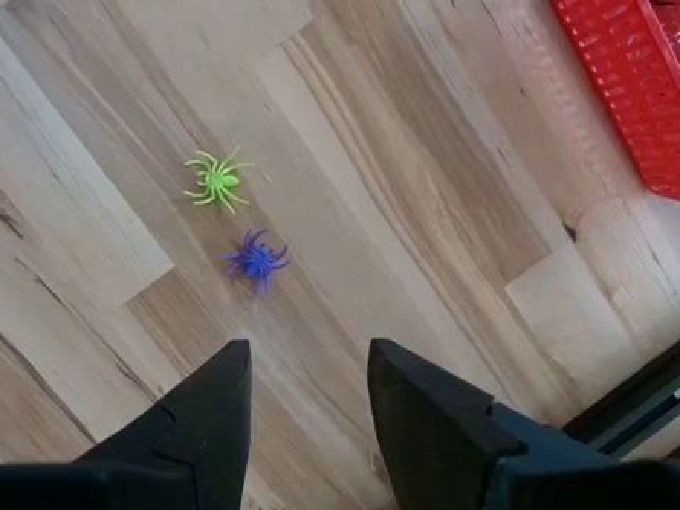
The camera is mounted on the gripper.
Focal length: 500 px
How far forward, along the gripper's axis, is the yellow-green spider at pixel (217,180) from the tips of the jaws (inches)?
Roughly 6 in ahead of the tips.
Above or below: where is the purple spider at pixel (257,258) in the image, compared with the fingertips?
In the image, the purple spider at pixel (257,258) is above the fingertips.
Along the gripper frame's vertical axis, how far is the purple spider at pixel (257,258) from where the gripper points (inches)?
Move the gripper 1 in down.
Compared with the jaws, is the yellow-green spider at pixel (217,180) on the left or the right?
Hmm, left.
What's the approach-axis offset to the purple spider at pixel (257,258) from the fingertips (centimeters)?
Looks like 14 cm.
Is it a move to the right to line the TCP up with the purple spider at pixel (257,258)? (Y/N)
N.
